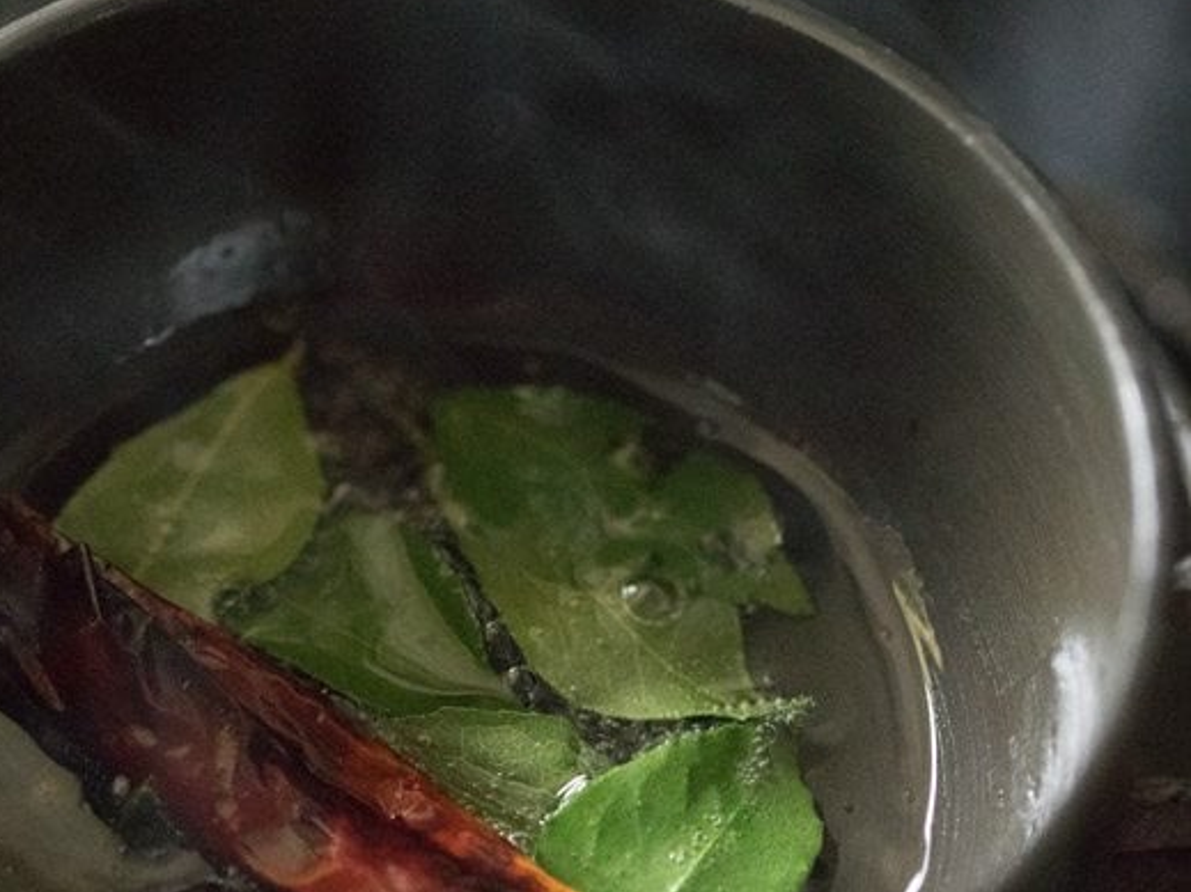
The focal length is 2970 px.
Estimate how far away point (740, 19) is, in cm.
18.7
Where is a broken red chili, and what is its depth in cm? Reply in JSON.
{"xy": [283, 794], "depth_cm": 18.4}
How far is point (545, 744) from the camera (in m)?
0.191
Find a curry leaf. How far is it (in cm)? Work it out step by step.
Position in the image: (611, 551)
Edge pixels: (437, 400), (767, 702)
Span in the image = √((767 − 437)² + (702 − 400)²) = 447 px
Actual span ≈ 3.1 cm
Depth = focal length × actual span / span in the image = 2970 × 3.1 / 447 = 20.6 cm
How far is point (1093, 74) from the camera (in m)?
0.255
